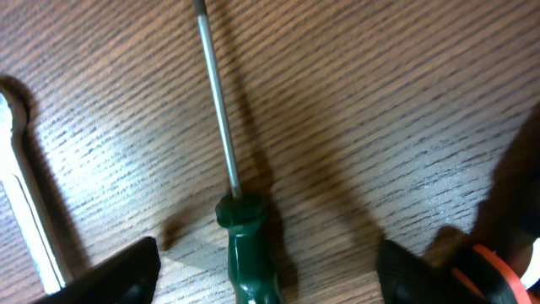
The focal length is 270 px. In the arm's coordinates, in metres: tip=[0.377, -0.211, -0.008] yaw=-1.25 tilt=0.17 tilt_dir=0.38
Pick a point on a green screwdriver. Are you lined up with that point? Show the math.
Green screwdriver: at (242, 207)
Going straight down, the gripper lands at: (266, 251)
Gap right in the picture: about -0.008 m
Gap up in the picture: about 0.021 m
Picture right, in the arm's axes = (cos(yaw), sin(yaw)) = (cos(-1.25), sin(-1.25)) = (0.315, -0.949)
Picture up, in the arm's axes = (-sin(yaw), cos(yaw)) = (0.949, 0.315)
Move = gap right * picture right + gap up * picture up = -0.008 * (0.315, -0.949) + 0.021 * (0.949, 0.315) = (0.017, 0.014) m
New position = tip + move = (0.377, -0.211) + (0.017, 0.014) = (0.394, -0.197) m
Distance to move = sqrt(0.017^2 + 0.014^2) = 0.022 m
Lined up (within 0.02 m)? 0.022 >= 0.02, so no
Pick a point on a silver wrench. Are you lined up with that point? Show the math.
Silver wrench: at (18, 177)
Going straight down, the gripper lands at: (266, 251)
Gap right in the picture: about -0.084 m
Gap up in the picture: about 0.026 m
Picture right, in the arm's axes = (cos(yaw), sin(yaw)) = (cos(-1.25), sin(-1.25)) = (0.315, -0.949)
Picture up, in the arm's axes = (-sin(yaw), cos(yaw)) = (0.949, 0.315)
Move = gap right * picture right + gap up * picture up = -0.084 * (0.315, -0.949) + 0.026 * (0.949, 0.315) = (-0.002, 0.088) m
New position = tip + move = (0.377, -0.211) + (-0.002, 0.088) = (0.375, -0.123) m
Distance to move = sqrt((-0.002)^2 + 0.088^2) = 0.088 m
Lined up (within 0.02 m)? 0.088 >= 0.02, so no
